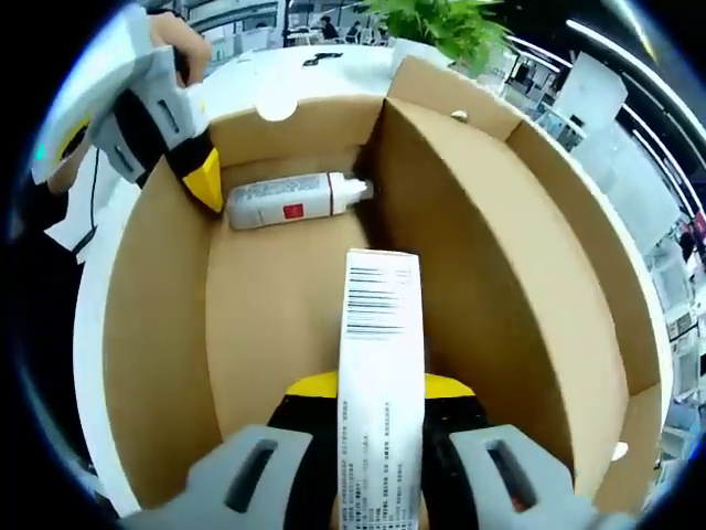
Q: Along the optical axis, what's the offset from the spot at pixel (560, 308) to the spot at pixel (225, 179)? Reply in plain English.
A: Roughly 7.4 centimetres farther from the camera.
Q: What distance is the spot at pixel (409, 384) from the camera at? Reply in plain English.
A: I'd say 6.8 centimetres.
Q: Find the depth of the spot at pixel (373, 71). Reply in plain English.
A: 49.2 centimetres.
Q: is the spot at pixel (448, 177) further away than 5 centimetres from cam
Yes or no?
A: yes
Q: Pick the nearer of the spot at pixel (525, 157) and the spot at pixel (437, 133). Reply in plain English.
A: Going with the spot at pixel (437, 133).
